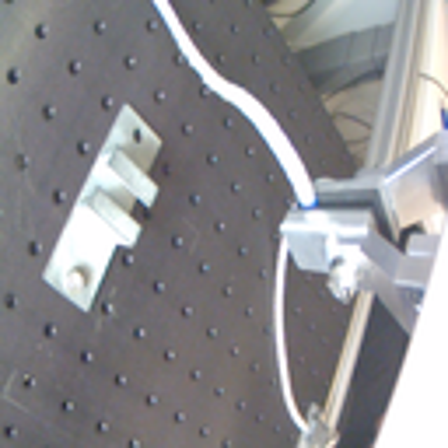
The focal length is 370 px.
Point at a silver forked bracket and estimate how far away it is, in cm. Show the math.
Pixel: (99, 218)
Edge pixels: (82, 197), (139, 224)
Span in pixels = sqrt((139 - 82)^2 + (224 - 197)^2) = 63 px
Actual span: about 3.0 cm
Distance = focal length * actual span / span in pixels = 370 * 3.0 / 63 = 17.6 cm
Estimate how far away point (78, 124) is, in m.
0.192
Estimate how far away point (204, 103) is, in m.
0.243
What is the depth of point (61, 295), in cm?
18.8
